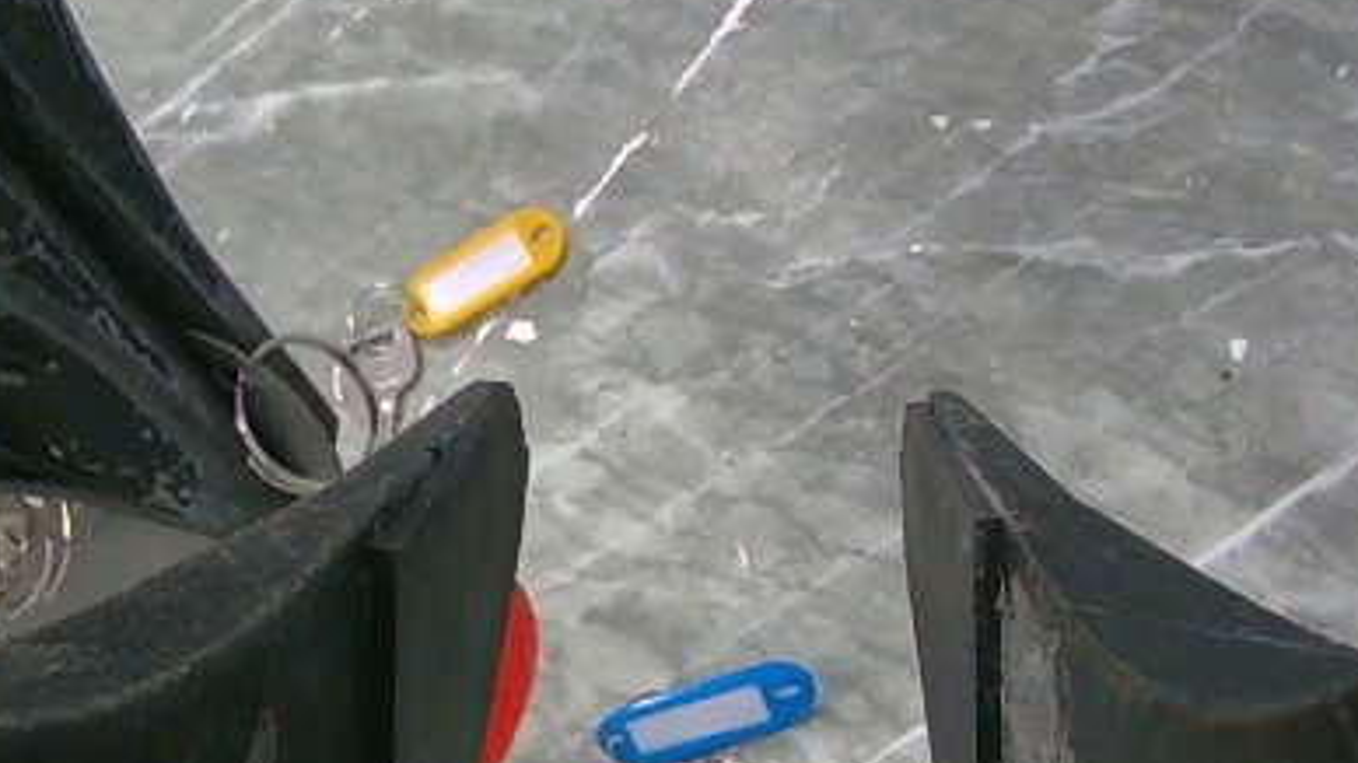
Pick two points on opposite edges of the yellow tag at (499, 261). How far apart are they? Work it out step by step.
Actual span ~ 4.9 cm
Edges: (408, 319), (563, 222)
Span in pixels = sqrt((563 - 408)**2 + (319 - 222)**2) = 183 px
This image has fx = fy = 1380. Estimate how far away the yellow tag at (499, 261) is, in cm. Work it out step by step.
Distance from the camera = focal length * actual span / span in pixels = 1380 * 4.9 / 183 = 37.0 cm
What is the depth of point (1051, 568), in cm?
8.9
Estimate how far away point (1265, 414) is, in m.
0.30
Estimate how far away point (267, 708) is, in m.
0.07
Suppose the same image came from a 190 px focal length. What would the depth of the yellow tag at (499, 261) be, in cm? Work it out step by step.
Distance from the camera = focal length * actual span / span in pixels = 190 * 4.9 / 183 = 5.1 cm
